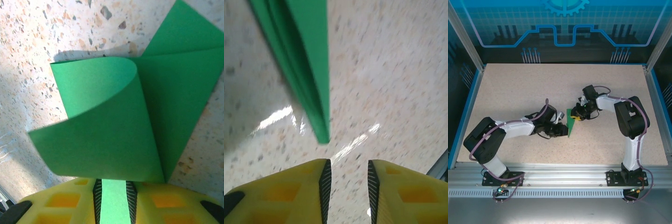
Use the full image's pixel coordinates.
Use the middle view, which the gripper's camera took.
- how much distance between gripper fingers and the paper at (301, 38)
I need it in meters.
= 0.066
